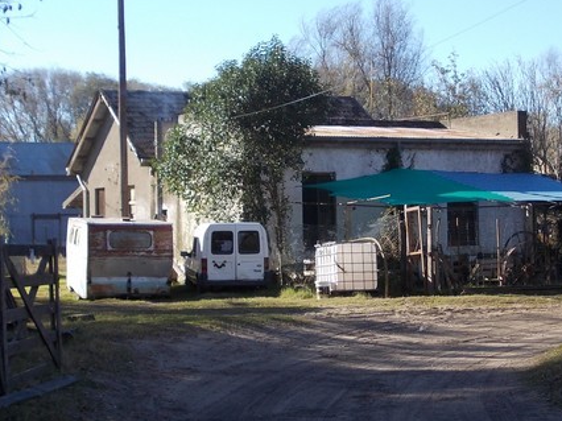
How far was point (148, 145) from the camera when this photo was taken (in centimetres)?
3179

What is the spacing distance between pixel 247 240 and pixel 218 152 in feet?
10.6

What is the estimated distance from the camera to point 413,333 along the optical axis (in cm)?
1612

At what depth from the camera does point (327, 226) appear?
2701 cm

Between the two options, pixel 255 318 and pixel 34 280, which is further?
pixel 255 318

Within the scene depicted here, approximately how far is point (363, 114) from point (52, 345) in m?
28.9

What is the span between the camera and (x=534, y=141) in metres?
38.1

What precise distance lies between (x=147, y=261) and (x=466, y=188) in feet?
27.6

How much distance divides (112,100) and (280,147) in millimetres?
9863

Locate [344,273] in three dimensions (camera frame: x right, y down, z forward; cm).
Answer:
(150, 149, 2183)

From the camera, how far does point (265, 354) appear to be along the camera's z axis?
1357cm

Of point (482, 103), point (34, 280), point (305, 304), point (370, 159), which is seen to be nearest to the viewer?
point (34, 280)

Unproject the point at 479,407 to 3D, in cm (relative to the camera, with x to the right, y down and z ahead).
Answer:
(202, 200, 939)

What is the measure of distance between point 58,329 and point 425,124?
27.0m

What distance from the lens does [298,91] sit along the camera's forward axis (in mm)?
26086

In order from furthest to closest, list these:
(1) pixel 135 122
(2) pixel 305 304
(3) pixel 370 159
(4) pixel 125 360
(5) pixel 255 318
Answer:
(1) pixel 135 122 → (3) pixel 370 159 → (2) pixel 305 304 → (5) pixel 255 318 → (4) pixel 125 360

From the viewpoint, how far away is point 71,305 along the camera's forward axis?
2130cm

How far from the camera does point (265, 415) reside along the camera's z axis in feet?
30.2

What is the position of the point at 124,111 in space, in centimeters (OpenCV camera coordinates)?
(-426, -270, 2566)

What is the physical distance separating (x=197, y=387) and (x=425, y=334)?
6.28 metres

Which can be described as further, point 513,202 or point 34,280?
point 513,202

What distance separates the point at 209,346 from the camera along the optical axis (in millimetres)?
13540
